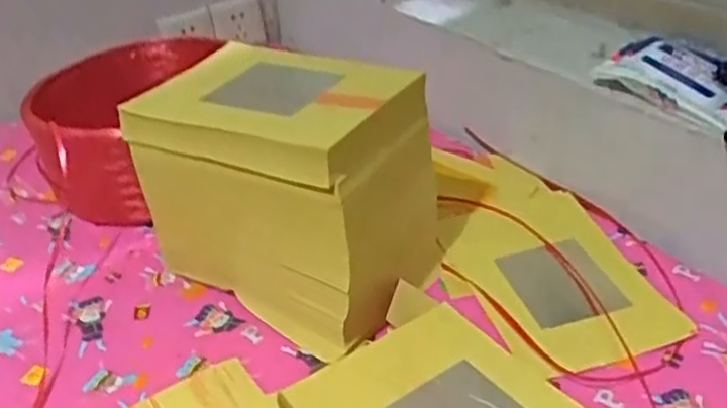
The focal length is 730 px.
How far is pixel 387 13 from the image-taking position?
3.481ft

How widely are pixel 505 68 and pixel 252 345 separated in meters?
0.457

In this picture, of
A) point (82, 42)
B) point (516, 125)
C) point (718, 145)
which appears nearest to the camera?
point (718, 145)

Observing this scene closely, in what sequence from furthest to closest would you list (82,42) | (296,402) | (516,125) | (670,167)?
(82,42) > (516,125) > (670,167) > (296,402)

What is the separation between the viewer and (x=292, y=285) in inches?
24.84

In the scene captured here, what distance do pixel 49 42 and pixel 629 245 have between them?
1218 millimetres

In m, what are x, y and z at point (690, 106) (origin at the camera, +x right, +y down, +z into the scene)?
(0.293, -0.087, 0.657)

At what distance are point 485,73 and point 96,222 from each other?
20.20 inches

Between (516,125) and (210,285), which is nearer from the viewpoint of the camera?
(210,285)

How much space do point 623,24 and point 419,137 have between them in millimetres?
269

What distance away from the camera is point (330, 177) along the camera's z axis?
567 millimetres

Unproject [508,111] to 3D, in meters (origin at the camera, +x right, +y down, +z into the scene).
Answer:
(0.166, -0.106, 0.840)

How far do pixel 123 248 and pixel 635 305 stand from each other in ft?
1.724

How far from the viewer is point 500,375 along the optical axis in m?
0.561

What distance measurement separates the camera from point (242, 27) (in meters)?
1.256

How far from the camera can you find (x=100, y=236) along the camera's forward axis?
82.0cm

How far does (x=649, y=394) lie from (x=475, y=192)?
30.4cm

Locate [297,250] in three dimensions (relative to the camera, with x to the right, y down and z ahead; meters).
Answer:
(-0.055, 0.039, 0.613)

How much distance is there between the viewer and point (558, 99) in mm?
834

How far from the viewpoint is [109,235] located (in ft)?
2.688

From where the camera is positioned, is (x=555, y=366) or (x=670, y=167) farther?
(x=670, y=167)

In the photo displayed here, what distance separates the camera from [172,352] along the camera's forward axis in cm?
66.2

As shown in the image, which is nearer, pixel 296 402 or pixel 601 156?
pixel 296 402
